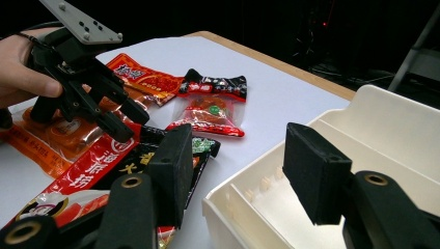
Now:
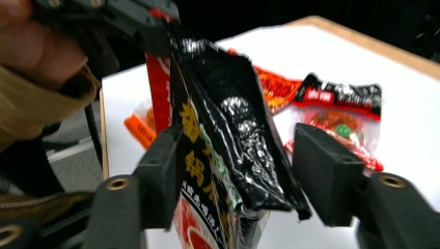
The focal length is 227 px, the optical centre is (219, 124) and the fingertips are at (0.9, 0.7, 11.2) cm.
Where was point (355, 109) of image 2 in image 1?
[227, 95]
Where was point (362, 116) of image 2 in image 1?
[232, 100]
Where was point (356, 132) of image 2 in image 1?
[224, 110]
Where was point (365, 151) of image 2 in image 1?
[231, 123]
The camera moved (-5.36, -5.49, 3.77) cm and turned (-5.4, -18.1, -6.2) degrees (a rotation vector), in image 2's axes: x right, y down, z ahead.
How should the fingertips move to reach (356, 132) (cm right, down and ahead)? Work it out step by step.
In image 1: (224, 110)
Lens distortion: small
Without the rotation = (224, 110) rotated by (5.4, 18.1, 6.2) degrees = (302, 91)
Parallax in x = 302 - 356 = -54 px
Pixels from centre = 302 - 219 = 83 px
Depth = (focal length * move right - pixels from centre * move ahead) / parallax = (227 * (-5.36) - 83 * 3.77) / (-54) = (-1216.72 - 312.91) / (-54) = -1529.63 / (-54) = 28.3 cm
Right of the camera: about 17.3 cm
Down from the camera: about 1.0 cm
From the fingertips = (right, down, depth) - fingertips = (17.3, 1.0, 28.3) - (0.9, 0.7, 11.2) = (16.4, 0.3, 17.1) cm
Is that point where the fingertips would close? no
